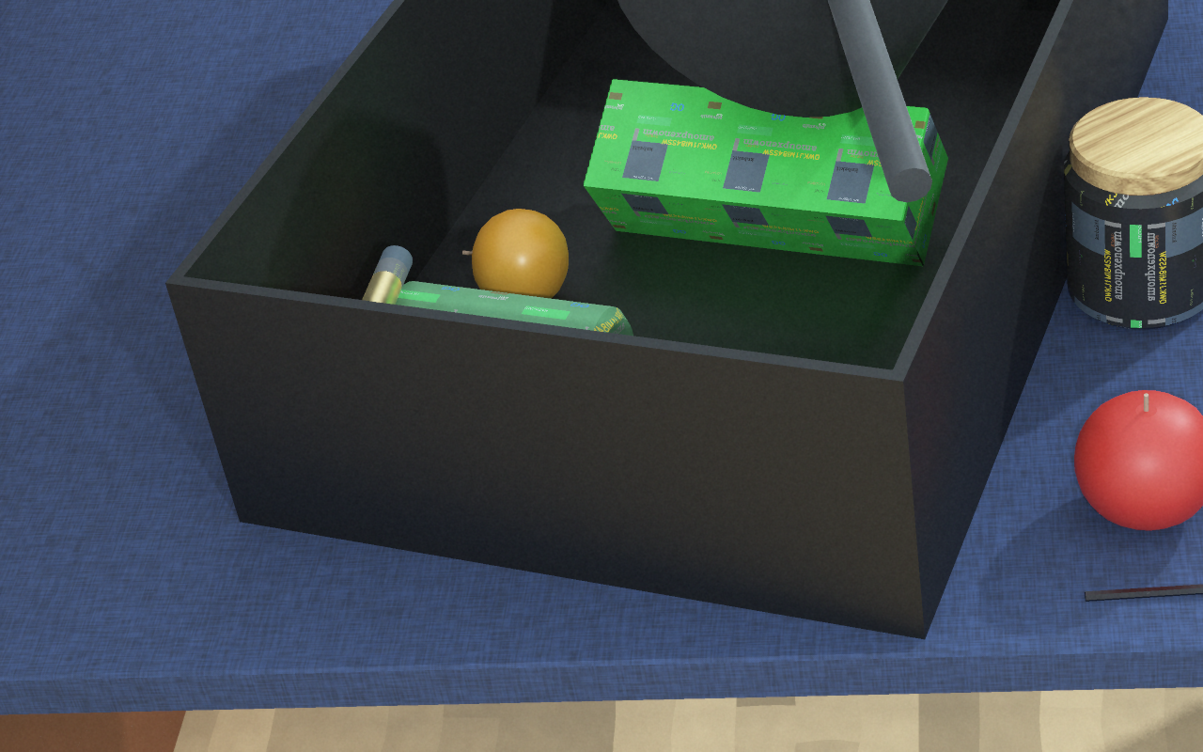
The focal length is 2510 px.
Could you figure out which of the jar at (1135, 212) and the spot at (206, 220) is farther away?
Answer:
Seen from the camera, of the jar at (1135, 212) and the spot at (206, 220) the further one is the spot at (206, 220).
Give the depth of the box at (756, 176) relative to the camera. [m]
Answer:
Along the camera's viewing axis, the box at (756, 176) is 1.49 m out.
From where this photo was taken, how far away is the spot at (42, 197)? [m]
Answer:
In camera coordinates, the spot at (42, 197) has a depth of 1.71 m.
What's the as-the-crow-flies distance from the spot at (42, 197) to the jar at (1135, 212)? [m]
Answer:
Going straight from the spot at (42, 197) to the jar at (1135, 212) covers 0.75 m.
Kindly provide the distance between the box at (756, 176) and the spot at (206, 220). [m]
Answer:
The vector from the box at (756, 176) to the spot at (206, 220) has a length of 0.39 m.
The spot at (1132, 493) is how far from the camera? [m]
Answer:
The distance between the camera and the spot at (1132, 493) comes out to 1.27 m.
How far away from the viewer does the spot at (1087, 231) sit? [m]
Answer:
The distance between the camera and the spot at (1087, 231) comes out to 1.41 m.
